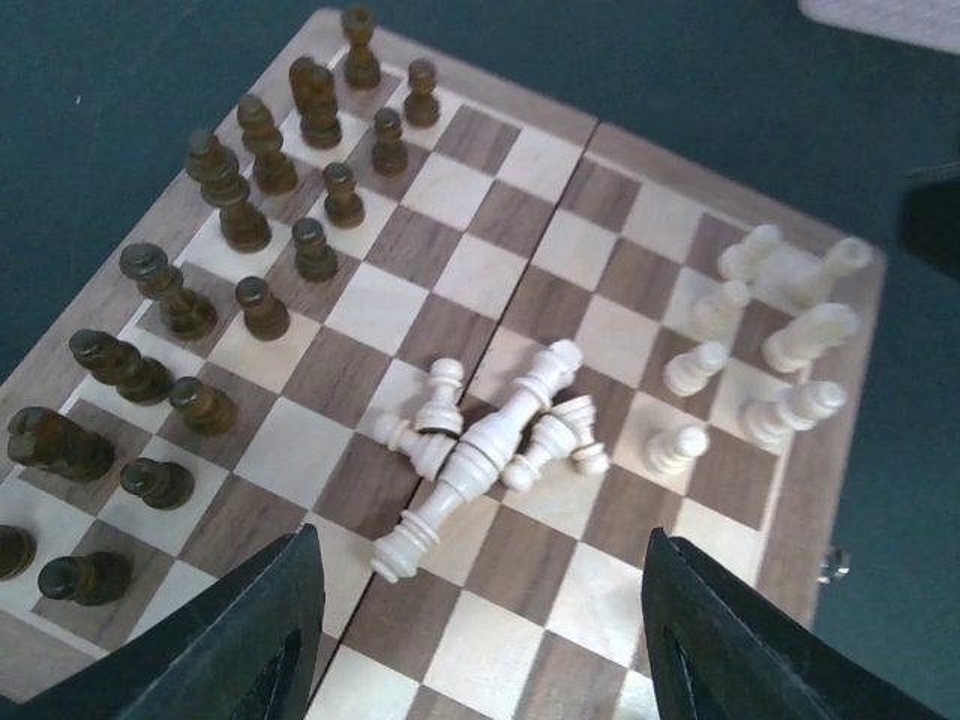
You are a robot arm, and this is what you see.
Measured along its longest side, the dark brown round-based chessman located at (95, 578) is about 0.027 m.
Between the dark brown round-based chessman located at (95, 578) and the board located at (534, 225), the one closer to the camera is the dark brown round-based chessman.
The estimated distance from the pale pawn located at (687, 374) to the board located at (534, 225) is 0.086 m.
